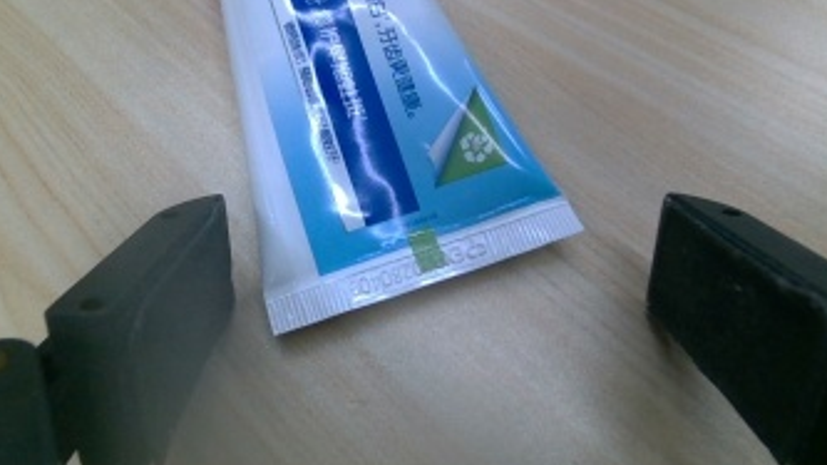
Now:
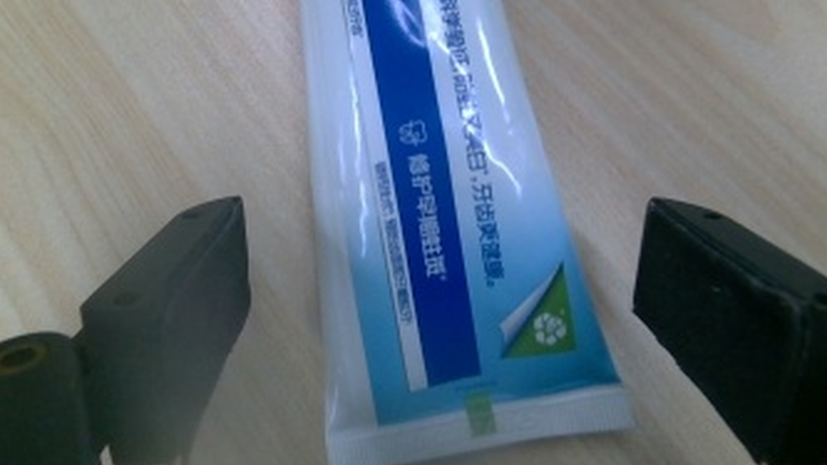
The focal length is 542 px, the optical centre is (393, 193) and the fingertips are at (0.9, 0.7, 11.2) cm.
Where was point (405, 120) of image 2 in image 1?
out of view
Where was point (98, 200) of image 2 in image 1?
[25, 139]
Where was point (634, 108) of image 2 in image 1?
[525, 2]
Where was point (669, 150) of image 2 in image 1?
[564, 27]
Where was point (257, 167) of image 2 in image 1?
[183, 91]
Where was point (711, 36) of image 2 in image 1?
out of view
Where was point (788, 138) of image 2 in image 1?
[666, 6]
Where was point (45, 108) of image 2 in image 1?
out of view
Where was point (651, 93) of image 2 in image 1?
out of view
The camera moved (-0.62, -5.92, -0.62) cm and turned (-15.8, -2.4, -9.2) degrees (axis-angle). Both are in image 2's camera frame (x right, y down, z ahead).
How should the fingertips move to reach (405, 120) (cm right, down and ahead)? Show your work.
Same point in image 1: out of view, so can't triangulate
Depth ~ 10.2 cm
Right of the camera = (x - centre x) * depth / focal length = (405 - 393) * 10.2 / 542 = 0.2 cm
Down from the camera = (y - centre y) * depth / focal length = (120 - 193) * 10.2 / 542 = -1.4 cm
Offset = (right, down, depth) - fingertips = (0.2, -1.4, 10.2) - (0.9, 0.7, 11.2) = (-0.7, -2.1, -1.0) cm
Between the fingers? no
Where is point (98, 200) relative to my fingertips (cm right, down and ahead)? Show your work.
Same point in image 1: (25, 139)
Lens distortion: small
With the camera's turn undone = (25, 139) rotated by (15.8, 2.4, 9.2) degrees = (55, -78)
Parallax in y = -78 - 200 = -278 px
Pixels from centre = -78 - 193 = -271 px
Depth = (focal length * move down - pixels from centre * move ahead) / parallax = (542 * (-5.92) - (-271) * (-0.62)) / (-278) = (-3208.64 - 168.02) / (-278) = -3376.66 / (-278) = 12.1 cm
Right of the camera = (x - centre x) * depth / focal length = (98 - 393) * 12.1 / 542 = -6.6 cm
Down from the camera = (y - centre y) * depth / focal length = (200 - 193) * 12.1 / 542 = 0.2 cm
Offset = (right, down, depth) - fingertips = (-6.6, 0.2, 12.1) - (0.9, 0.7, 11.2) = (-7.5, -0.5, 0.9) cm
Between the fingers? no
